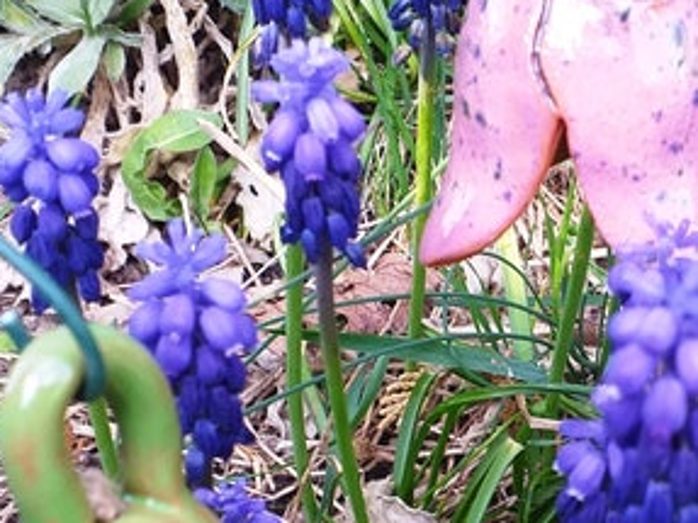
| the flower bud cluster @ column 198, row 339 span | 0.040 meters |
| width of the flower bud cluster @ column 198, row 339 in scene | 0.018 meters |
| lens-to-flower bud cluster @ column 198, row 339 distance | 0.305 meters |
